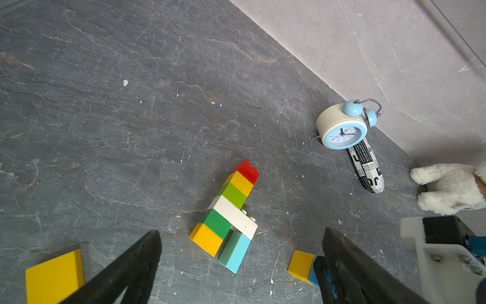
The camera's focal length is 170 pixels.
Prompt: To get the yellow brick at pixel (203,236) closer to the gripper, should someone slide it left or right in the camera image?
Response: right

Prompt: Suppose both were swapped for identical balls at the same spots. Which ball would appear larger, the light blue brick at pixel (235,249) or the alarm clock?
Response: the light blue brick

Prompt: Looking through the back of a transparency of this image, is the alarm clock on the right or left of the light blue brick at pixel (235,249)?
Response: left

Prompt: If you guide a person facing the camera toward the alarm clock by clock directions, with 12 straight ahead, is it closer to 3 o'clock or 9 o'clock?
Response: 9 o'clock

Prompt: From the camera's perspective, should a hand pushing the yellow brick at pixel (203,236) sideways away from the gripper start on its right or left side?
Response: right

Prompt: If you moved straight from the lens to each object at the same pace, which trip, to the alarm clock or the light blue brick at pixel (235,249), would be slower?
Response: the alarm clock

